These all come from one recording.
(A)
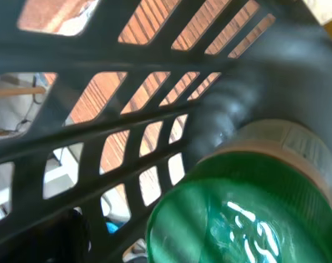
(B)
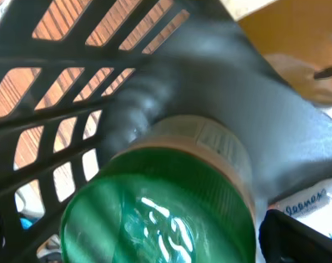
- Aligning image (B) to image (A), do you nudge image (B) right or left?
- Right
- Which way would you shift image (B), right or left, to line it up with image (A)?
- Right
